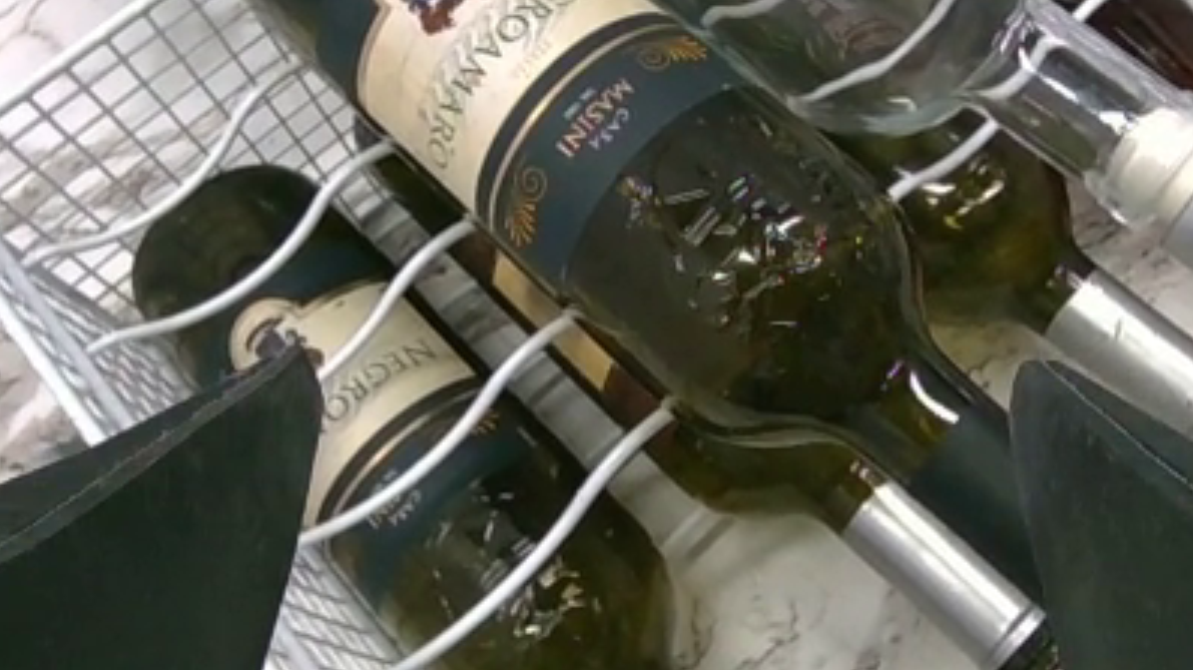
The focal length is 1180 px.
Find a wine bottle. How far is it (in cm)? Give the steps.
Pixel: (650, 181)
Endpoints: (577, 306), (766, 97)
Size in the image = sqrt((766 - 577)^2 + (306 - 97)^2) = 282 px
Actual size: about 6.7 cm
Depth = focal length * actual size / size in the image = 1180 * 6.7 / 282 = 28.0 cm
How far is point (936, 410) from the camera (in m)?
0.257
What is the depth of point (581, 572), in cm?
32.6
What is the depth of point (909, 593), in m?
0.340
